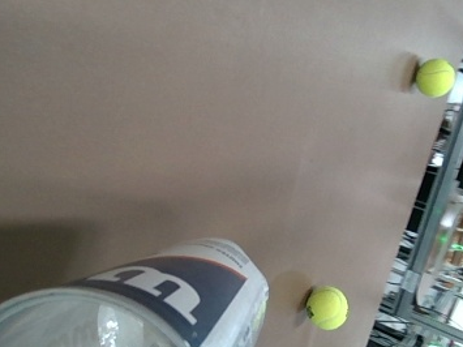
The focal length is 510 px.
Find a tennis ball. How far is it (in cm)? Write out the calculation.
Pixel: (325, 303)
Opposite edges: (327, 286), (327, 329)
Size in the image = 329 - 286 = 43 px
Real size ≈ 6.9 cm
Distance = focal length * real size / size in the image = 510 * 6.9 / 43 = 81.8 cm
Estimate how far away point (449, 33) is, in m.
1.048
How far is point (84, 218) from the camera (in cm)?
33.7
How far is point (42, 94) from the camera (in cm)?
27.8
